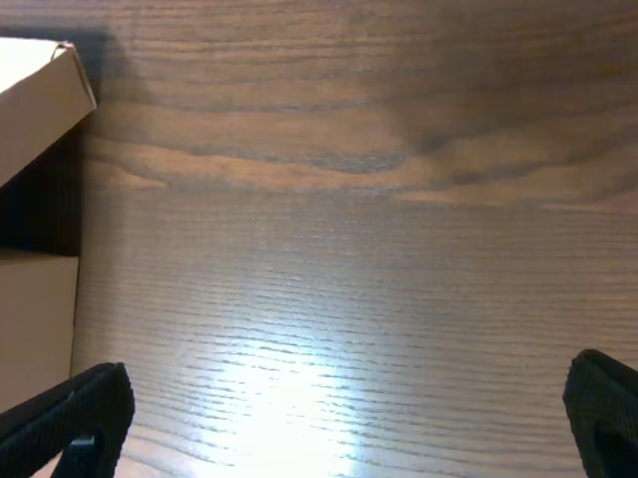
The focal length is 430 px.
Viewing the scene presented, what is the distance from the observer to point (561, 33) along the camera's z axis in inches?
8.33

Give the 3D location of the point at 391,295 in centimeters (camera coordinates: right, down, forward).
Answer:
(4.0, 3.1, 23.7)

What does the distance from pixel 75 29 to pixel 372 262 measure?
0.238 meters

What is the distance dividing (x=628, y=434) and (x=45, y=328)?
0.290m

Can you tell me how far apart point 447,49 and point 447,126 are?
41mm

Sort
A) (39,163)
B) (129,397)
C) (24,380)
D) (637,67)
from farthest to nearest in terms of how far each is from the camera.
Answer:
(39,163) > (24,380) > (637,67) > (129,397)

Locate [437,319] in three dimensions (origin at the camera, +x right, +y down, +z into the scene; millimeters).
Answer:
(65, 44, 231)

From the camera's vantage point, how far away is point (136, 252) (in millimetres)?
273

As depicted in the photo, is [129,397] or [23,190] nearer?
[129,397]

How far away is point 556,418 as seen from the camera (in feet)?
0.717

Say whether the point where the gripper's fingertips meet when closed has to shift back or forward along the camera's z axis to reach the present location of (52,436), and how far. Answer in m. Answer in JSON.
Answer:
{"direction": "back", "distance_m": 0.021}

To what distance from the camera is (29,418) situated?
70 millimetres

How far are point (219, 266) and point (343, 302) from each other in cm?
7.7

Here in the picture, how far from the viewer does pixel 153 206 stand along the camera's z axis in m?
0.269

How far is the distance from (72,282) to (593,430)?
288 millimetres

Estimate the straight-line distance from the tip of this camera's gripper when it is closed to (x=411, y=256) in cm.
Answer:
14.8

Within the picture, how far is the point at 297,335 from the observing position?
0.821 ft

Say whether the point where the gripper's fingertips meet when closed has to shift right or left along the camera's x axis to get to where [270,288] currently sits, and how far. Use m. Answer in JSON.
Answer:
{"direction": "left", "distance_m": 0.032}

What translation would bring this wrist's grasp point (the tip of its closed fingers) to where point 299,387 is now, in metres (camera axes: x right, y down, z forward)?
(-0.015, 0.051, 0.156)

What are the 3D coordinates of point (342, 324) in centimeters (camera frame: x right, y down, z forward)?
(1.3, 4.8, 24.4)

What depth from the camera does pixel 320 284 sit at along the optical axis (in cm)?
24.6

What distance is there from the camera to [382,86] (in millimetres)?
234

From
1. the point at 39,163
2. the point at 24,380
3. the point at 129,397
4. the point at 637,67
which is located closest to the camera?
the point at 129,397

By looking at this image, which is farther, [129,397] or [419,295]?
[419,295]

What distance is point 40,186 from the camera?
28.8 centimetres

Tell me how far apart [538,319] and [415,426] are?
0.089 m
